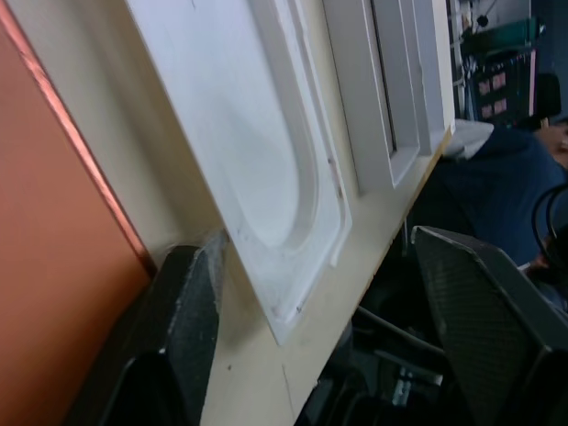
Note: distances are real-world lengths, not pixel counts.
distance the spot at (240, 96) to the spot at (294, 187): 4.3cm.
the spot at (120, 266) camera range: 7.8cm.
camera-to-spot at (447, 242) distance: 8.5cm.
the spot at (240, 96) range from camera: 11.8cm.
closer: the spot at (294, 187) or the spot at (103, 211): The spot at (103, 211).
